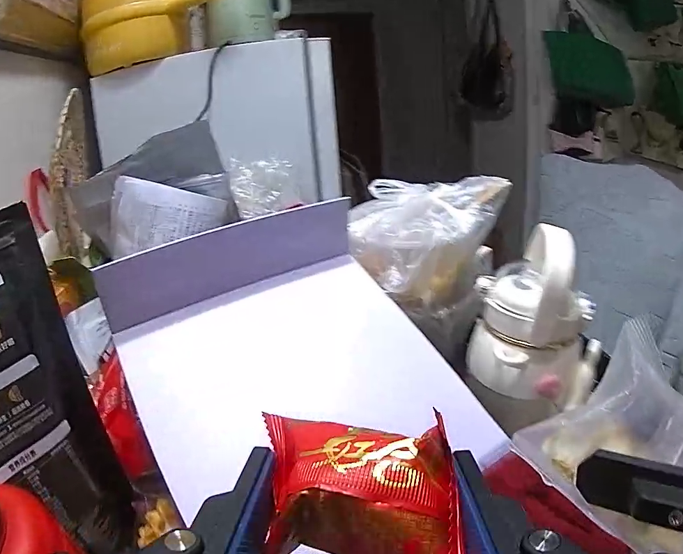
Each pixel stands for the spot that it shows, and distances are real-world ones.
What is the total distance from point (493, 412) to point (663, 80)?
2369 mm

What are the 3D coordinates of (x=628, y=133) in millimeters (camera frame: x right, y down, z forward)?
(1476, -825, 1803)

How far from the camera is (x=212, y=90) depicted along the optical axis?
0.789 meters

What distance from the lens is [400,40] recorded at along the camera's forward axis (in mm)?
3124

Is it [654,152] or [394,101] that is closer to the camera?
[654,152]

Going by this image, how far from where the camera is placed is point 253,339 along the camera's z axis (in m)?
0.307

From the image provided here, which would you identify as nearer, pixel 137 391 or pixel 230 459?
pixel 230 459

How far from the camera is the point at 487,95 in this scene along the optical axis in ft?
6.298

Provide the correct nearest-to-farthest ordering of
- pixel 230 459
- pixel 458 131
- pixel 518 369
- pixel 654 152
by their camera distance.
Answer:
pixel 230 459 → pixel 518 369 → pixel 654 152 → pixel 458 131

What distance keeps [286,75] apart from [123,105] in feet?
1.115

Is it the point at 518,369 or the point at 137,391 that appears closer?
the point at 137,391

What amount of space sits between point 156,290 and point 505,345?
0.866ft

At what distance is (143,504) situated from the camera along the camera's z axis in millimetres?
250

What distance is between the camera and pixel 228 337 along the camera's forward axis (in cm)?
30.5

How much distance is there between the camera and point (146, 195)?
409mm

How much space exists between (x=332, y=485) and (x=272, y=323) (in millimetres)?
239

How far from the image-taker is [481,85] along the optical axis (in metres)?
1.925

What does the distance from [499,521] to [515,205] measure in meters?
2.151

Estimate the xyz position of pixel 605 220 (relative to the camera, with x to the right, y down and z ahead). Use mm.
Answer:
(510, -129, 721)

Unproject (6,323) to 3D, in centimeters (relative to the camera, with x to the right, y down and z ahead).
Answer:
(-19.5, 1.7, 19.3)

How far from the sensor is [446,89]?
108.78 inches

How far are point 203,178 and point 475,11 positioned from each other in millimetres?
2217

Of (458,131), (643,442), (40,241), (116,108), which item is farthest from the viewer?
(458,131)
